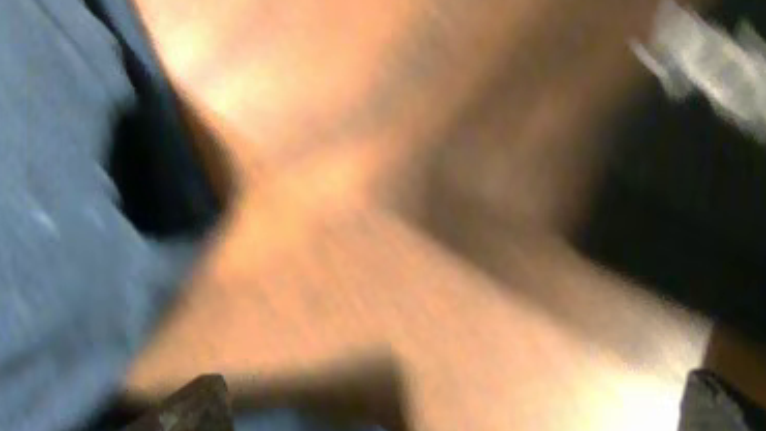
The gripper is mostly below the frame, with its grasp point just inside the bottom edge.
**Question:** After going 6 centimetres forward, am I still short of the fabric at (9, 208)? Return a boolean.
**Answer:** true

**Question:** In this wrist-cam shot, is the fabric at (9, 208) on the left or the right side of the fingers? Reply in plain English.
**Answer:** Relative to the gripper, the fabric at (9, 208) is on the left.

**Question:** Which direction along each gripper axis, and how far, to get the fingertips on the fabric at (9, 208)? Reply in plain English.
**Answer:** Using the gripper's own axes, the move from the fingertips to the fabric at (9, 208) is 13.7 centimetres left, 2.2 centimetres down and 11.1 centimetres forward.

